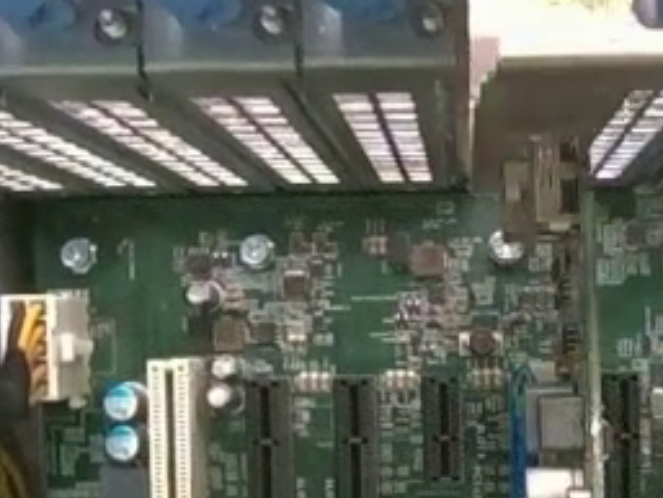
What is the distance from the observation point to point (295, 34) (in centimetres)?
13.7

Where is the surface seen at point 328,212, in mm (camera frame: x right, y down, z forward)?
(0, -8, 244)

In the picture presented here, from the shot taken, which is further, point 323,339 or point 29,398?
point 323,339

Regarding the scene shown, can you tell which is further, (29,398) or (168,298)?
(168,298)

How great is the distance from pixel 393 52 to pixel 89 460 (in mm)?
149

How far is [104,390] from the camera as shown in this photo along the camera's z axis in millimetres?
247

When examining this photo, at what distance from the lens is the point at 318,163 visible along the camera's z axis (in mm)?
208

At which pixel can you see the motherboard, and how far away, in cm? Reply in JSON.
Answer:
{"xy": [398, 331], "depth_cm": 23.9}

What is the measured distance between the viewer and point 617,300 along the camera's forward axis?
0.233 meters

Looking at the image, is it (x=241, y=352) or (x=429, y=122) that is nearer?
(x=429, y=122)

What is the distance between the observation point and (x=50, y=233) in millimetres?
253

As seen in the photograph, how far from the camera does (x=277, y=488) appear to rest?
23.8cm

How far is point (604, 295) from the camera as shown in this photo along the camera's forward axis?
23.4 cm

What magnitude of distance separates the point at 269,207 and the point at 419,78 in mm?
110

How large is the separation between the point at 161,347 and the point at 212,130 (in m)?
0.086

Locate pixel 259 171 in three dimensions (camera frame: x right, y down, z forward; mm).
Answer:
(-14, -15, 216)

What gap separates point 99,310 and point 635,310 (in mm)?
126

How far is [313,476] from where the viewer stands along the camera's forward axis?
0.238 meters
